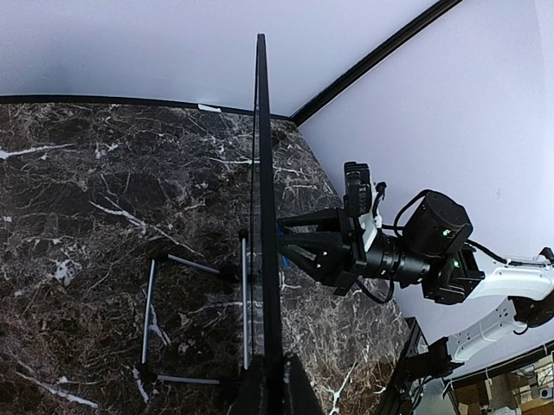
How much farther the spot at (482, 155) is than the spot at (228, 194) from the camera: 13.9 centimetres.
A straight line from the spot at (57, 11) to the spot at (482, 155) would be 91.8 centimetres long.
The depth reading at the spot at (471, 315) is 69.1 centimetres.
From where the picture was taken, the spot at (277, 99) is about 75.7 centimetres away.
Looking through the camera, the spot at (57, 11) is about 24.0 centimetres away.
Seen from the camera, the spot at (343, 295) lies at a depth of 32.7 centimetres.
